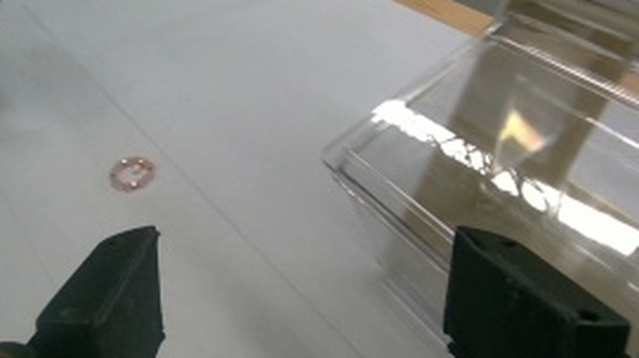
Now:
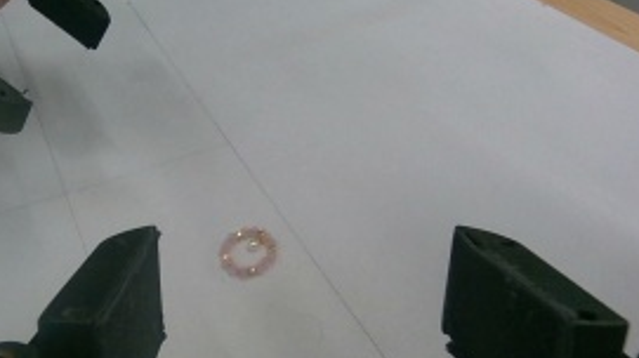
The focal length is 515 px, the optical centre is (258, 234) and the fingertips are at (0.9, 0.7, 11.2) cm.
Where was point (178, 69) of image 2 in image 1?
[70, 53]
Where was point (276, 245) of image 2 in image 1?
[153, 167]
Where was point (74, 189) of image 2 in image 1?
out of view
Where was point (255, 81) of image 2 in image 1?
[137, 58]
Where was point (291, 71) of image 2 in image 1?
[166, 50]
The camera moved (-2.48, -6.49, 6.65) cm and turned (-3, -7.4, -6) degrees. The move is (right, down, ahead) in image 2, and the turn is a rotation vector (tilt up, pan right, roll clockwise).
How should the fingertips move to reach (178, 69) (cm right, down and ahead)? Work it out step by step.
Match in image 1: (70, 53)
Lens distortion: small
With the camera's turn undone = (70, 53) rotated by (3, 7.4, 6) degrees = (160, 14)
Disparity in y = 14 - 69 = -55 px
Pixels from centre = 14 - 234 = -220 px
Depth = (focal length × move down - pixels from centre × move ahead) / disparity = (515 × (-6.49) - (-220) × 6.65) / (-55) = (-3342.35 - (-1463)) / (-55) = -1879.35 / (-55) = 34.2 cm
Right of the camera ≈ -5.4 cm
Down from the camera ≈ -11.1 cm
From the fingertips = (right, down, depth) - fingertips = (-5.4, -11.1, 34.2) - (0.9, 0.7, 11.2) = (-6.3, -11.8, 23.0) cm
Between the fingers? no
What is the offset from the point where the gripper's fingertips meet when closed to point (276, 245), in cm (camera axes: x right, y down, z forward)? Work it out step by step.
Match in image 1: (153, 167)
Lens distortion: small
With the camera's turn undone = (153, 167) rotated by (3, 7.4, 6) degrees = (229, 134)
Disparity in y = 134 - 245 = -111 px
Pixels from centre = 134 - 234 = -100 px
Depth = (focal length × move down - pixels from centre × move ahead) / disparity = (515 × (-6.49) - (-100) × 6.65) / (-111) = (-3342.35 - (-665)) / (-111) = -2677.35 / (-111) = 24.1 cm
Right of the camera = (x - centre x) × depth / focal length = (276 - 258) × 24.1 / 515 = 0.8 cm
Down from the camera = (y - centre y) × depth / focal length = (245 - 234) × 24.1 / 515 = 0.5 cm
From the fingertips = (right, down, depth) - fingertips = (0.8, 0.5, 24.1) - (0.9, 0.7, 11.2) = (-0.1, -0.2, 12.9) cm
Between the fingers? no
